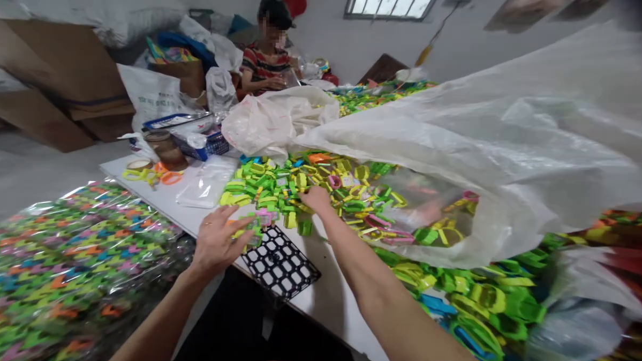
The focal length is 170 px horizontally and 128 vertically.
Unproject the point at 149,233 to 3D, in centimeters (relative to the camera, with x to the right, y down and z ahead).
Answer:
(-50.0, 21.0, 38.7)

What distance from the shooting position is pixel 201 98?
142.6 centimetres

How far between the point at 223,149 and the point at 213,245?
55.9 cm

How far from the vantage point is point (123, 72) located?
0.928 metres

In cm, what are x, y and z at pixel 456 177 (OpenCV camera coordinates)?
(26.3, -0.8, 40.5)

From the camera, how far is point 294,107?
65.9 cm

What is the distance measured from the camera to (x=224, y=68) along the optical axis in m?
1.443

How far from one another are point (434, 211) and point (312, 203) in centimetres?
29.1

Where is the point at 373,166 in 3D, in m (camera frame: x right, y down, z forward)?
(0.156, -0.058, 0.573)

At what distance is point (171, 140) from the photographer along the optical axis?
0.432m

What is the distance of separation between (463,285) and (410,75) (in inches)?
59.93

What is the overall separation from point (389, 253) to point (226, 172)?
581mm

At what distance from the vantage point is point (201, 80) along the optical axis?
1.366 meters

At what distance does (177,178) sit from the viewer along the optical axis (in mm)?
457

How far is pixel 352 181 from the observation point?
20.54 inches

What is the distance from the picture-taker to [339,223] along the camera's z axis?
0.343 m

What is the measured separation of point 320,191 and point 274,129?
310 millimetres
